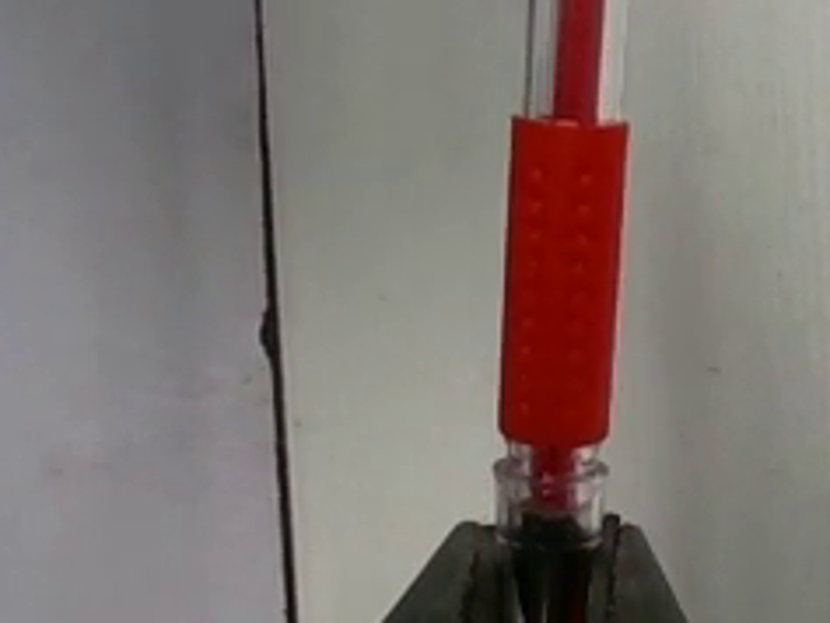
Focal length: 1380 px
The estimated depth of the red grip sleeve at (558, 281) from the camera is 121 millimeters.
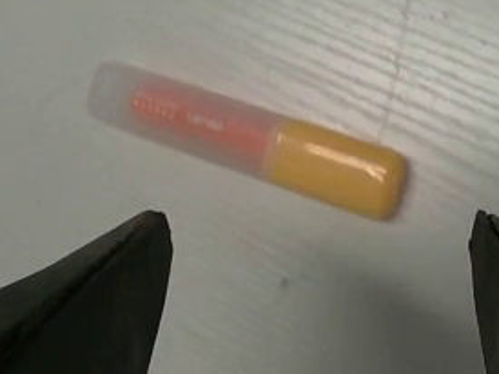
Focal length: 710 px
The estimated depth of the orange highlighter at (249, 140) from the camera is 245 millimeters.
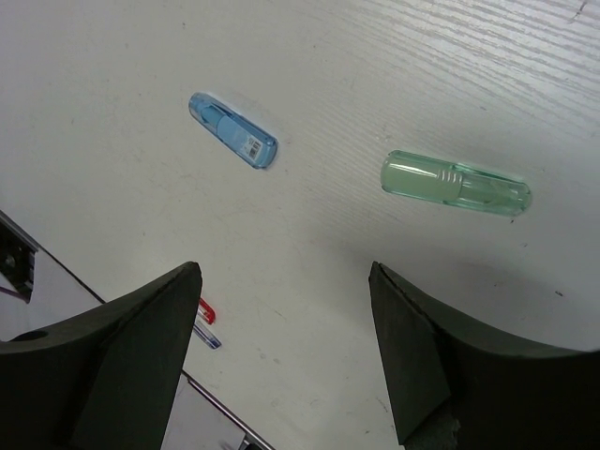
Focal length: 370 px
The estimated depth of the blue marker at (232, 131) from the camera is 282 millimeters.
